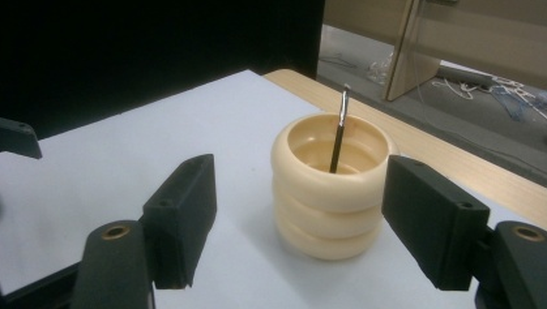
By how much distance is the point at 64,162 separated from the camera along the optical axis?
14.06 inches

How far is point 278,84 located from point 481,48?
1335 millimetres

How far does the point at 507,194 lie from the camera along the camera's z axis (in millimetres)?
338

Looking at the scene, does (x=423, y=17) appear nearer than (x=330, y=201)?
No

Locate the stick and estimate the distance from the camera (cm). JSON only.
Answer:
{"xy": [337, 134], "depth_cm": 25.0}

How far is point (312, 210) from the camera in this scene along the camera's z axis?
0.22 meters

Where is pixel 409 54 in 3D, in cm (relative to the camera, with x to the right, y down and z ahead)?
(80.0, -59.3, 166.2)

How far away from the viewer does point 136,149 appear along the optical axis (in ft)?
1.24

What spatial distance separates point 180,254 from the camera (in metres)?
0.07

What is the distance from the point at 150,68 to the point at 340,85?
4.590 feet

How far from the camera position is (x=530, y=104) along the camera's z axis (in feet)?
5.91

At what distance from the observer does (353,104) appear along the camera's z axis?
1.650 ft

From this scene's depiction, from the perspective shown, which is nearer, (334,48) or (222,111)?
(222,111)

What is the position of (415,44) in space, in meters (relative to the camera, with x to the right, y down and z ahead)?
(0.799, -0.616, 1.582)

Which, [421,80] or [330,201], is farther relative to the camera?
[421,80]

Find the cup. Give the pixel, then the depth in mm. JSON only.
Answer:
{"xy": [330, 193], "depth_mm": 194}

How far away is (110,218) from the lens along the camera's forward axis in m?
0.29

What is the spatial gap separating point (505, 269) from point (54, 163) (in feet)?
1.44

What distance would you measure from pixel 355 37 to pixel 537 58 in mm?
1650
